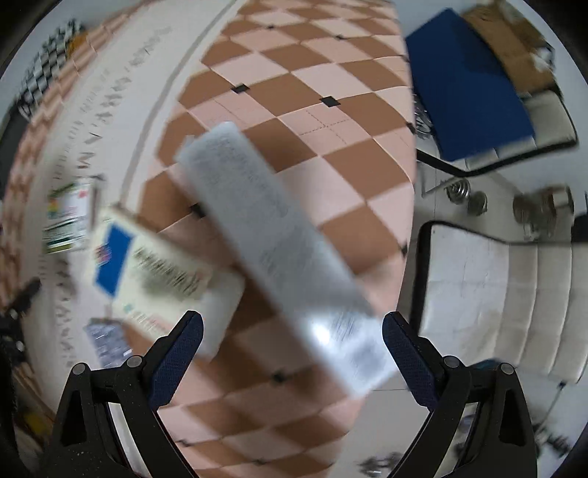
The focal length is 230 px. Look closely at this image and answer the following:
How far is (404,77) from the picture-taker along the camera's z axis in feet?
0.53

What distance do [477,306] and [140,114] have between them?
0.83 meters

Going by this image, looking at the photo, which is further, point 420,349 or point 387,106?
point 387,106

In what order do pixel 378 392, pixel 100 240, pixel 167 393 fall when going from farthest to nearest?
1. pixel 378 392
2. pixel 100 240
3. pixel 167 393

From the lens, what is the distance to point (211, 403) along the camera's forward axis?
0.484 ft

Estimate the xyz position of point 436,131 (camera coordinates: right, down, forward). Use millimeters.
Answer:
(404, -331, 480)

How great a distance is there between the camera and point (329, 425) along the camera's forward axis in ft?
0.50

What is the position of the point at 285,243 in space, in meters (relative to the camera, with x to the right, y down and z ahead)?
(-0.004, -0.003, 0.135)

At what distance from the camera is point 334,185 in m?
0.15

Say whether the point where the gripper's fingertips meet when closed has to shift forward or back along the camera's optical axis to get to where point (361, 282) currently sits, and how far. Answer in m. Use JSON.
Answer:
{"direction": "forward", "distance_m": 0.025}

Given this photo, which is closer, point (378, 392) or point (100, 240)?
point (100, 240)

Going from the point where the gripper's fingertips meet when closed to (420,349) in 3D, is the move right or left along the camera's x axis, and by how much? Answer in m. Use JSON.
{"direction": "right", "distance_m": 0.049}

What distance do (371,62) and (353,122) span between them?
0.300 feet

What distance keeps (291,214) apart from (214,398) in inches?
6.14

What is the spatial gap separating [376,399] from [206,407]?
3.564 feet

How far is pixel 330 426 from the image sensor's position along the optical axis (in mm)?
154

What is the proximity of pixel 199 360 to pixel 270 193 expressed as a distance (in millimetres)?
133

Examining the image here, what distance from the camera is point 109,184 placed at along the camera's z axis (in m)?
0.15

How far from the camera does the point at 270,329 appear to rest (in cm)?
15.2

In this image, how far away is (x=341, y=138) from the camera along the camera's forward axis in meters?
0.16

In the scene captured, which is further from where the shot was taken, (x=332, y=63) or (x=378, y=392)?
(x=378, y=392)

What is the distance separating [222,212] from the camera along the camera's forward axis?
138 millimetres

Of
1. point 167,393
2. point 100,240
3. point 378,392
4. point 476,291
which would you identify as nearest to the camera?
point 167,393

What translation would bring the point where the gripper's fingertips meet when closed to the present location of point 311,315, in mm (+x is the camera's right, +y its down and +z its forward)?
(11, 4, 3)

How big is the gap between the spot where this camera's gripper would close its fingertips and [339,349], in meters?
0.04

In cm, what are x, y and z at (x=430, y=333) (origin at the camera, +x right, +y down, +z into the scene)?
(36.2, 22.2, 48.5)

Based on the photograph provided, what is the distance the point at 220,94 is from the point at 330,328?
0.653 ft
